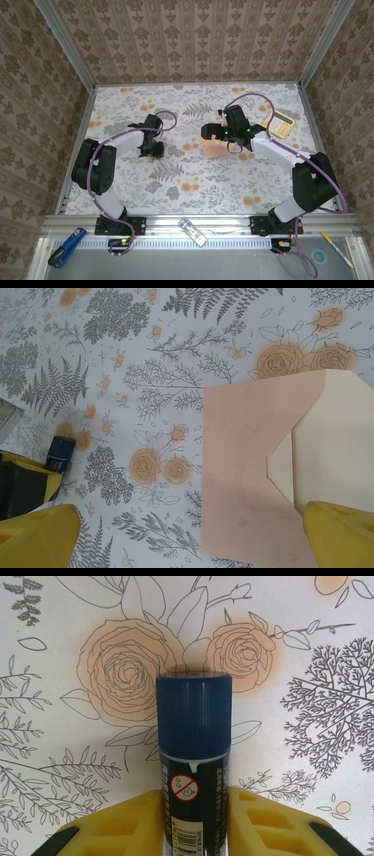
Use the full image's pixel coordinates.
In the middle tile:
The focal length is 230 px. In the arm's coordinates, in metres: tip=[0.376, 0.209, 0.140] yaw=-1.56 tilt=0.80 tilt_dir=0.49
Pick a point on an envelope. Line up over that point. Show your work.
Envelope: at (245, 463)
Spot straight below the gripper: (248, 498)
Offset right in the picture ~ -0.001 m
Offset up in the picture ~ 0.030 m
Picture right, in the arm's axes = (cos(yaw), sin(yaw)) = (cos(-1.56), sin(-1.56)) = (0.011, -1.000)
Picture up, in the arm's axes = (-sin(yaw), cos(yaw)) = (1.000, 0.011)
Move = offset right * picture right + offset up * picture up = -0.001 * (0.011, -1.000) + 0.030 * (1.000, 0.011) = (0.030, 0.001) m
Target = tip + move = (0.376, 0.209) + (0.030, 0.001) = (0.406, 0.210) m
Length of the move = sqrt(0.030**2 + 0.001**2) = 0.030 m
Already lined up (within 0.02 m)? 0.030 >= 0.02, so no
